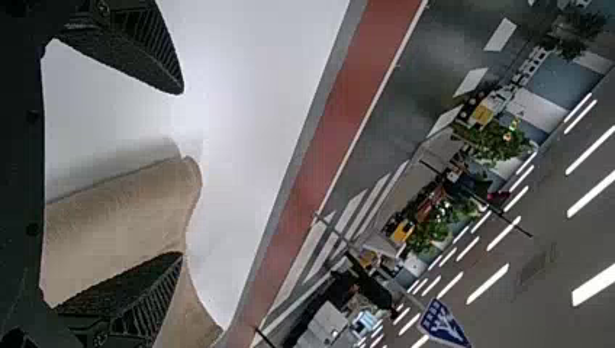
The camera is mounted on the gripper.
Q1. Which has the lower depth value, the point at (434, 102) or the point at (450, 112)?
A: the point at (434, 102)
B: the point at (450, 112)
A1. A

Q2. Is the point at (312, 183) at a shallower depth than the point at (489, 125)?
A: No
B: Yes
A2. B

Q3. How much distance separates the camera from the point at (363, 54)?
A: 4.9 ft
B: 7.4 ft
C: 11.2 ft
A3. B

Q4. Does the point at (501, 261) or the point at (287, 279) sit farther from the camera?
A: the point at (501, 261)
B: the point at (287, 279)
A4. A

Q5. From the point at (287, 279), how far is the point at (450, 112)?
A: 16.9 ft
B: 11.1 ft
A5. A

Q6. Estimate the real-world distance between the point at (501, 261) and the point at (312, 183).
A: 18.5 ft
B: 35.8 ft
A6. A

